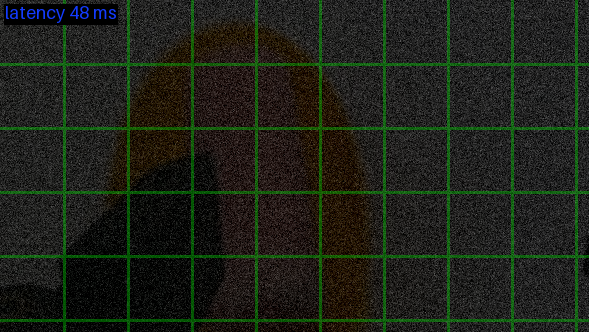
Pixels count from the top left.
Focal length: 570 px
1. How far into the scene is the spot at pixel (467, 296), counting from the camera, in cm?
19.7
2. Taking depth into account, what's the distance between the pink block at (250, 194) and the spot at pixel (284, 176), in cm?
1.0
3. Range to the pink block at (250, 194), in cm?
14.4
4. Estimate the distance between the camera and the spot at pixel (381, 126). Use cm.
23.6
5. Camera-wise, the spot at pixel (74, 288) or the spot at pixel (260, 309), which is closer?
spot at pixel (74, 288)
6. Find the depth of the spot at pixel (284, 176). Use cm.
14.7
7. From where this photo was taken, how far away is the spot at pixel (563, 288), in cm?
19.4
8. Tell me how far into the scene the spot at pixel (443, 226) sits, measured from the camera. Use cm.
21.1
